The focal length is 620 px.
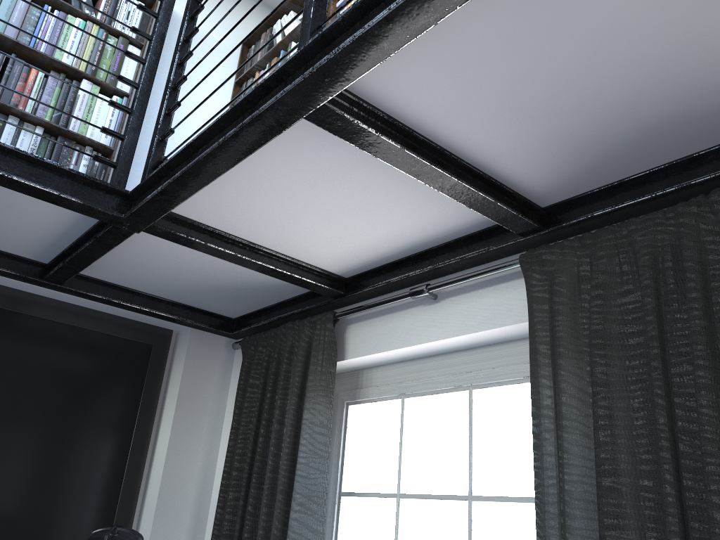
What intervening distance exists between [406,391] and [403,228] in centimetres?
64

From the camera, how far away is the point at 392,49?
1.14 metres

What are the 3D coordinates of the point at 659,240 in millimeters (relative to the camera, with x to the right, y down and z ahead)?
(706, -12, 1471)

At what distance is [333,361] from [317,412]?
20 centimetres

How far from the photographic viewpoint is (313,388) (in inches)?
90.8

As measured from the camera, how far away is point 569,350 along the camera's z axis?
154 centimetres

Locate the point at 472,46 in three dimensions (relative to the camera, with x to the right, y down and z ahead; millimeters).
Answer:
(221, -389, 1223)

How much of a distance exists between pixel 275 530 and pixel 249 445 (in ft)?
1.33

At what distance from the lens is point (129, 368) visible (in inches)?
112

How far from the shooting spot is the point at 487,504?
1.87 m

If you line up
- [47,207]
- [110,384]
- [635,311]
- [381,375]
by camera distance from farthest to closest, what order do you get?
1. [110,384]
2. [381,375]
3. [47,207]
4. [635,311]

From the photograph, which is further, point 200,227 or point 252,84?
point 200,227

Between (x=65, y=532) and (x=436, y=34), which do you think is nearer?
(x=436, y=34)

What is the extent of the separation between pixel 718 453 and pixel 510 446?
742mm

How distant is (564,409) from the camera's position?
4.85 feet

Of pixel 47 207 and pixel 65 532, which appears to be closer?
pixel 47 207

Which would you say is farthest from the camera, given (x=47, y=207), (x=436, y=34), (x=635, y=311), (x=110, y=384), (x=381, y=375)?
(x=110, y=384)

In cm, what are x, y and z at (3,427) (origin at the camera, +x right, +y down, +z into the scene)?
(-141, 72, 246)

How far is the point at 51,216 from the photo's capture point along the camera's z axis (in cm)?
211

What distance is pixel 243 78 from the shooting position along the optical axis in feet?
11.4

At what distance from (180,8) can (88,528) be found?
262 cm

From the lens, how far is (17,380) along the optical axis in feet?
8.33

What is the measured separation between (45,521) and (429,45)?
2.38 metres
